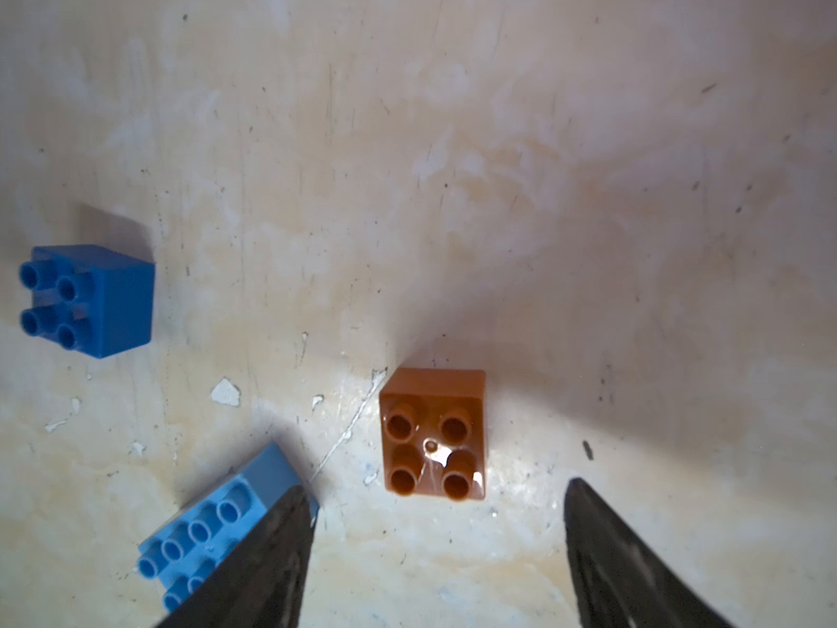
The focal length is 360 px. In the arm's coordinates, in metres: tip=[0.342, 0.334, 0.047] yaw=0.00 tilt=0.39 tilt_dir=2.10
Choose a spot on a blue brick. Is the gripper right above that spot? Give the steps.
Blue brick: pixel (90, 286)
Where the gripper would land: (444, 480)
Error right in the picture ~ -0.124 m
Error up in the picture ~ 0.050 m
Picture right, in the arm's axes = (cos(yaw), sin(yaw)) = (cos(0.00), sin(0.00)) = (1.000, 0.000)
Picture up, in the arm's axes = (-sin(yaw), cos(yaw)) = (0.000, 1.000)
Move = error right * picture right + error up * picture up = -0.124 * (1.000, 0.000) + 0.050 * (0.000, 1.000) = (-0.124, 0.050) m
Target = tip + move = (0.342, 0.334) + (-0.124, 0.050) = (0.218, 0.384) m
Length of the move = sqrt((-0.124)**2 + 0.050**2) = 0.134 m
Lined up (within 0.02 m)? 0.134 >= 0.02, so no
